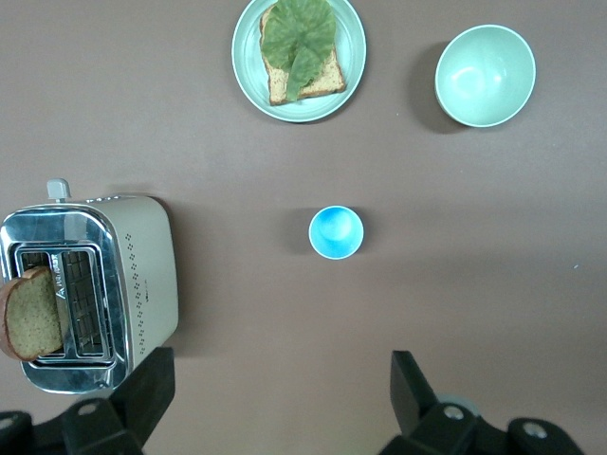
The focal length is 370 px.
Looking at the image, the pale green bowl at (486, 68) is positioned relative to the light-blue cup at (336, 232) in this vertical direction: up.
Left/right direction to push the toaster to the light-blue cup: right.
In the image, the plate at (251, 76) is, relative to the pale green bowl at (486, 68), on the left.
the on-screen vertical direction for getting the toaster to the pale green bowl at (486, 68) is up
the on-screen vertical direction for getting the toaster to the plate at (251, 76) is up
